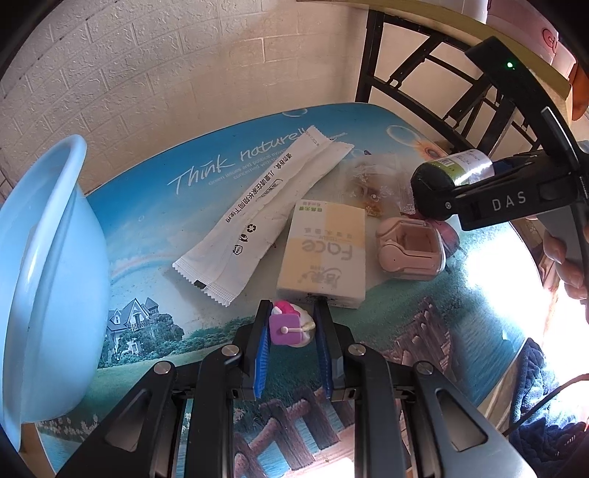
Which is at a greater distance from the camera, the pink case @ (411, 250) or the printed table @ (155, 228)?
the printed table
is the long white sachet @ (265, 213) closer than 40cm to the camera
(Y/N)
Y
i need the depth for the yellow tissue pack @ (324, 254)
12.3cm
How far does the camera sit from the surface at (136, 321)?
12.2cm
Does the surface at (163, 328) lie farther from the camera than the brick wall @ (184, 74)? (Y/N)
N
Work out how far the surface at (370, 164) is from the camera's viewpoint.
17.2cm
